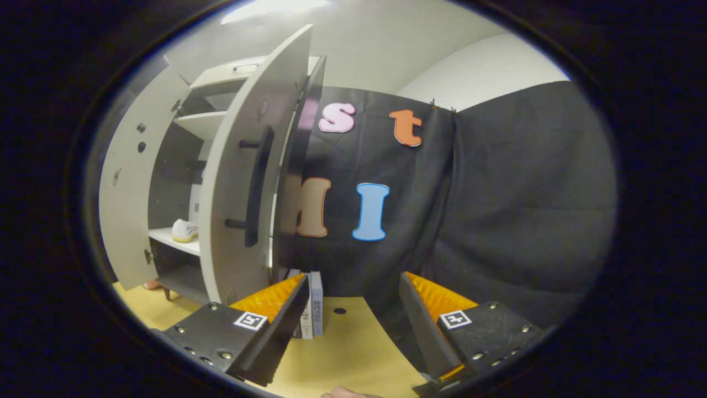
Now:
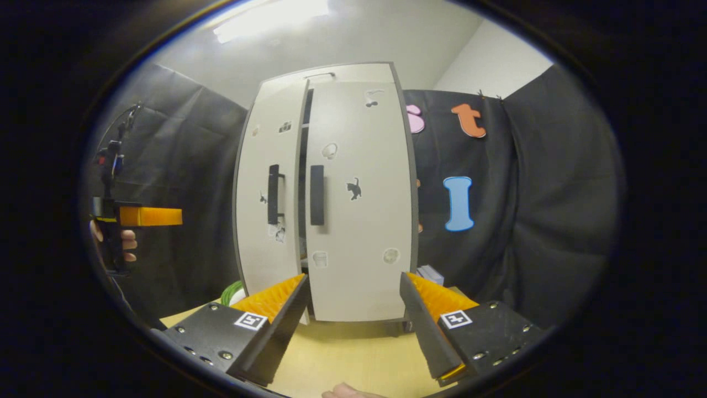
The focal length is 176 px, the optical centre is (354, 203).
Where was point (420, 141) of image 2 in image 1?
[343, 142]
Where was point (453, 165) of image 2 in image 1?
[373, 170]
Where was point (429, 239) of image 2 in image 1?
[331, 244]
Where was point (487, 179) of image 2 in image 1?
[409, 191]
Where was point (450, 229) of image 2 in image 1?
[357, 237]
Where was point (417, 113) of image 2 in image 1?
[351, 112]
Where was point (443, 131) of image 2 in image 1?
[372, 135]
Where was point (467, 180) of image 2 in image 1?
[385, 189]
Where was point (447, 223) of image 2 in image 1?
[354, 231]
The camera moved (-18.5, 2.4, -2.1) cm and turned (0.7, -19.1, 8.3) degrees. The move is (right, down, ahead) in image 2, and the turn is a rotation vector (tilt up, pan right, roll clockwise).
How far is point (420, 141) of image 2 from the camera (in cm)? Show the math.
Match in image 1: (343, 142)
Lens distortion: too large to triangulate
Depth by eye ≈ 87.0 cm
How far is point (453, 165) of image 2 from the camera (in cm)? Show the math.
Match in image 1: (373, 170)
Lens distortion: too large to triangulate
Depth by eye ≈ 82.1 cm
